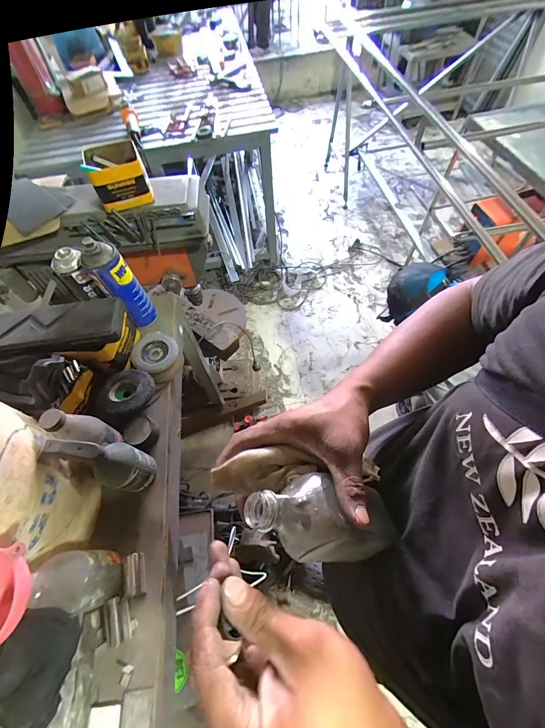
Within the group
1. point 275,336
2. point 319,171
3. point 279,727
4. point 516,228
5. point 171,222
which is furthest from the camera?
point 319,171

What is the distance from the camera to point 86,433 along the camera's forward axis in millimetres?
434

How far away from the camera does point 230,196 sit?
2.46 metres

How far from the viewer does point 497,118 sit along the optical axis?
44.10 inches

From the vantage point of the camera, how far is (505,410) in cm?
23.8

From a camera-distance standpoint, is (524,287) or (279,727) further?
(524,287)

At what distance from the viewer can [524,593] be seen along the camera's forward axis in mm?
183

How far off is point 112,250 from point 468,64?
6.545 ft

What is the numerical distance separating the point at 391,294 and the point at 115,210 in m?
0.76

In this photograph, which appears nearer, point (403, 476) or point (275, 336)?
point (403, 476)

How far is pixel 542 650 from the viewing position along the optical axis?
0.17 meters

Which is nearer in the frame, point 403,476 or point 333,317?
point 403,476

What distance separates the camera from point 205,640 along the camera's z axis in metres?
0.19

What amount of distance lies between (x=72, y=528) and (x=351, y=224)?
2330 millimetres

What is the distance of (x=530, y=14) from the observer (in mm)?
1294

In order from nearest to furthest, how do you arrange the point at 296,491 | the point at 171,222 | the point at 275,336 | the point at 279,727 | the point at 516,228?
the point at 279,727 → the point at 296,491 → the point at 171,222 → the point at 516,228 → the point at 275,336

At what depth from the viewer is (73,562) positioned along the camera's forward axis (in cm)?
36.8

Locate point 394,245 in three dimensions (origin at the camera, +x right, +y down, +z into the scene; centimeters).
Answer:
(79.7, -77.6, 202.1)

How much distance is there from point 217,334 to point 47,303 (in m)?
0.53

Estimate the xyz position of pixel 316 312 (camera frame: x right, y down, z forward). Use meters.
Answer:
(0.277, -0.321, 1.926)

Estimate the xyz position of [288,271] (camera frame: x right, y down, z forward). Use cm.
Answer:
(10.6, -62.5, 207.5)

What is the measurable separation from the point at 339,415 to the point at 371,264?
193.9 cm

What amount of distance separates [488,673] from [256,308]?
6.185ft
